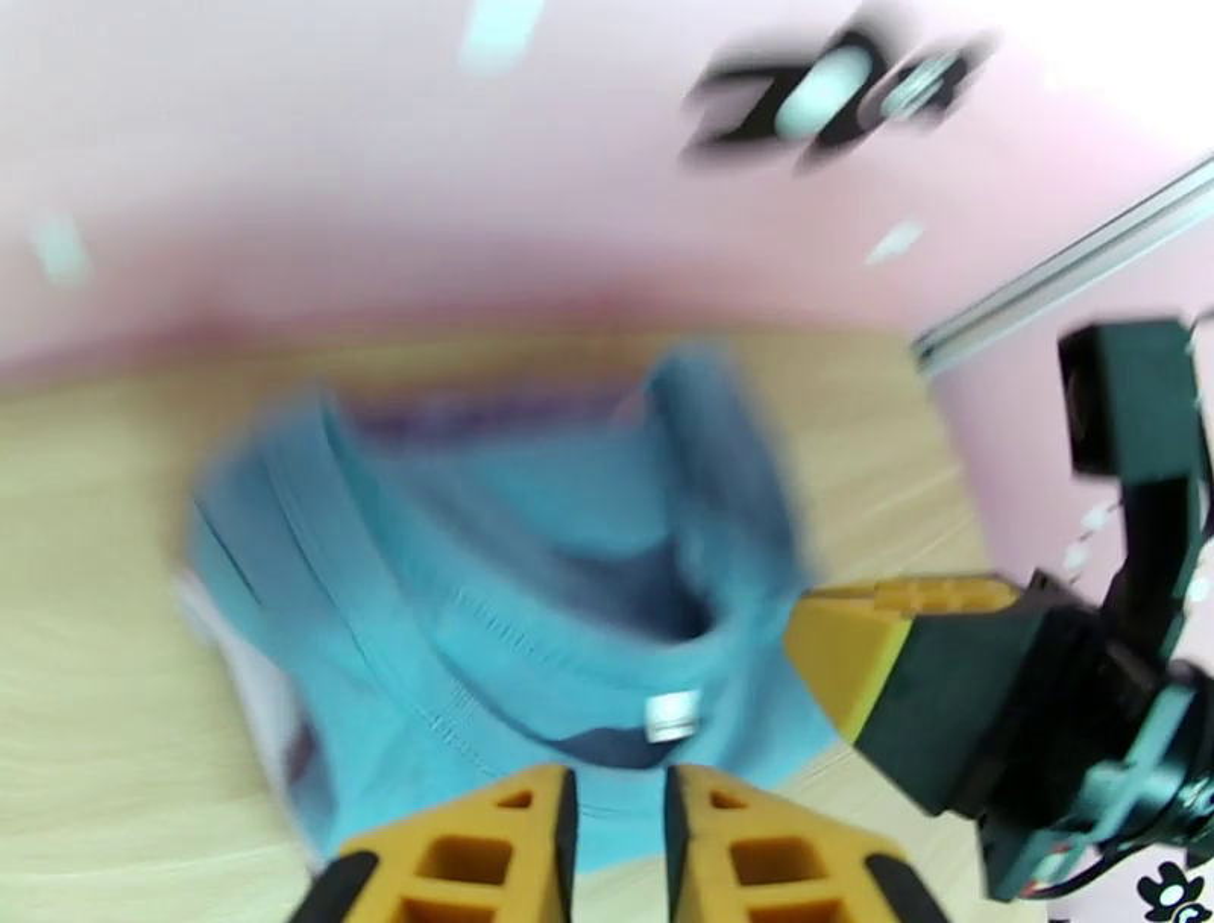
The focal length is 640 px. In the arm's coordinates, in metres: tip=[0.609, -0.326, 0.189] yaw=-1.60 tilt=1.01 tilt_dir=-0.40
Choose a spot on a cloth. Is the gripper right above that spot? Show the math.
Cloth: pixel (474, 582)
Spot straight below the gripper: (442, 762)
Offset right in the picture ~ 0.002 m
Offset up in the picture ~ 0.054 m
Picture right, in the arm's axes = (cos(yaw), sin(yaw)) = (cos(-1.60), sin(-1.60)) = (-0.029, -1.000)
Picture up, in the arm's axes = (-sin(yaw), cos(yaw)) = (1.000, -0.029)
Move = offset right * picture right + offset up * picture up = 0.002 * (-0.029, -1.000) + 0.054 * (1.000, -0.029) = (0.054, -0.004) m
New position = tip + move = (0.609, -0.326) + (0.054, -0.004) = (0.663, -0.330) m
Length of the move = sqrt(0.054**2 + (-0.004)**2) = 0.054 m
Lined up (within 0.02 m)? 0.054 >= 0.02, so no
